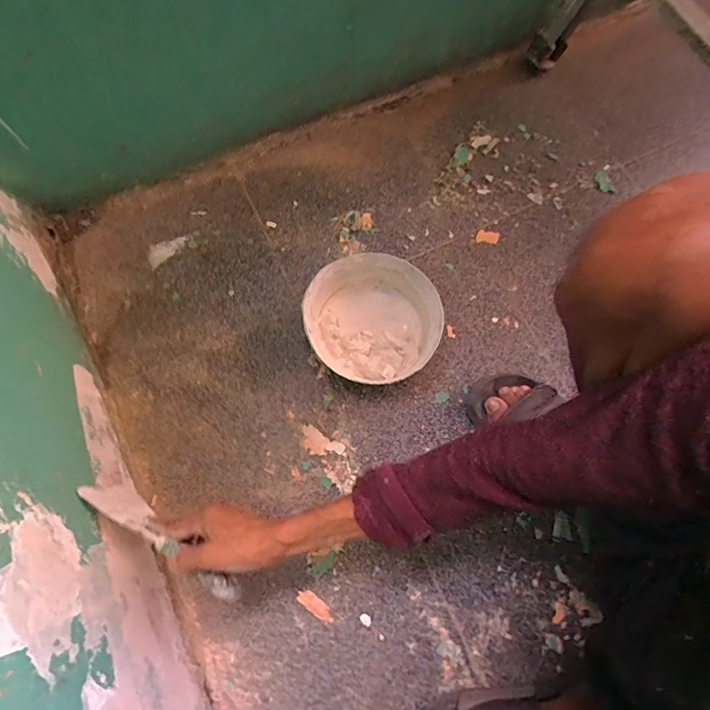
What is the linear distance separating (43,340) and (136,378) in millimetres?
125

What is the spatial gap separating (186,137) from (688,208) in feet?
2.375

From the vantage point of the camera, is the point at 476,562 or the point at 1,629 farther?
the point at 476,562

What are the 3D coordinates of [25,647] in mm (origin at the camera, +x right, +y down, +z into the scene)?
(-241, 215, 307)

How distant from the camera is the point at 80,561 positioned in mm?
400

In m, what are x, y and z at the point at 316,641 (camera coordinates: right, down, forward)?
(-0.048, 0.362, 0.528)

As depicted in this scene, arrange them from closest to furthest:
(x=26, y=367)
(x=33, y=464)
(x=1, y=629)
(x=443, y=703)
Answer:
(x=1, y=629) < (x=33, y=464) < (x=26, y=367) < (x=443, y=703)

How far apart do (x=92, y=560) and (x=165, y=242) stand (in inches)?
18.15

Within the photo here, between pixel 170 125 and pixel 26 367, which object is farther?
pixel 170 125

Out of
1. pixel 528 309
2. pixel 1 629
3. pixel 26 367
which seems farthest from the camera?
pixel 528 309

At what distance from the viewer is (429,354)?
0.567 metres

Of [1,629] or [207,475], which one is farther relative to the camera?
[207,475]

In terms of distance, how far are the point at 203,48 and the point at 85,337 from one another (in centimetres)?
46.7

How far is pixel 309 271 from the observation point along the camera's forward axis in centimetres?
66.0

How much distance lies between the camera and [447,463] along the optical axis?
0.368 meters

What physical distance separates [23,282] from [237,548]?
433mm

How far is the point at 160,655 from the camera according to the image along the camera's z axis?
1.493 ft

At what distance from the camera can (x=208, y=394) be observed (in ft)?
1.981

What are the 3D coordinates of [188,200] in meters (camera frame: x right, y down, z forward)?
(-0.276, -0.257, 0.695)

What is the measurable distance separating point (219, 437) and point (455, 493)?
1.165 feet

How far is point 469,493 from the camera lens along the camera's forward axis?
366 millimetres

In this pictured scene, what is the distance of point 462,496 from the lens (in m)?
0.373

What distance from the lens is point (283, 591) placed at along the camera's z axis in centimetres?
54.0
